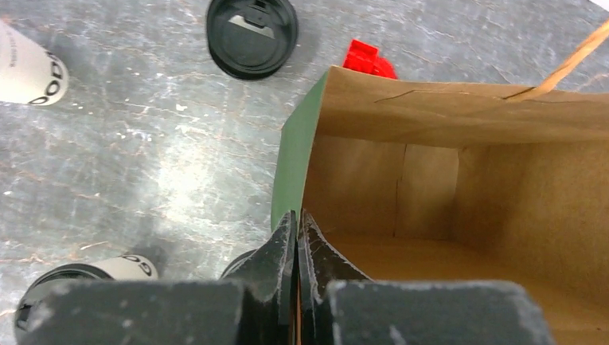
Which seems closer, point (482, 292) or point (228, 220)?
point (482, 292)

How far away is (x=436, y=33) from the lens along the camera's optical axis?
15.97 inches

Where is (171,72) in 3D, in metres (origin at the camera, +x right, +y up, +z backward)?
(-0.155, 0.116, -0.401)

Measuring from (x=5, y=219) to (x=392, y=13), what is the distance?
20.28 inches

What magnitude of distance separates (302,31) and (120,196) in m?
0.287

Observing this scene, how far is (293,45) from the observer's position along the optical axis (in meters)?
0.357

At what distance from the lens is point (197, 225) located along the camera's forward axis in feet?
1.312

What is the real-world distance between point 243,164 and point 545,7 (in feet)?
1.308

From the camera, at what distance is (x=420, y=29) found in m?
0.405

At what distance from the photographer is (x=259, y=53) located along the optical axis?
0.359 meters

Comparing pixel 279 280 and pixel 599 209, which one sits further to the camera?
pixel 599 209

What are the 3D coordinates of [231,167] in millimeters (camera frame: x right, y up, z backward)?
(-85, 5, -401)

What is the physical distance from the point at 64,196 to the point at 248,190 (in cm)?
21.8

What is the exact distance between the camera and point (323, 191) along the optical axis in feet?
1.258

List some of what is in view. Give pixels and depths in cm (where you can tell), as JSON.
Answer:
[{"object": "loose black lid", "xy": [251, 32], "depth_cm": 35.7}, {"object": "green paper bag", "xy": [295, 159]}]

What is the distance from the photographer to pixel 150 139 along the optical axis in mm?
400

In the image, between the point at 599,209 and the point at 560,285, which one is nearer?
the point at 599,209

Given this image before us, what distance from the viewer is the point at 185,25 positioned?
402 millimetres
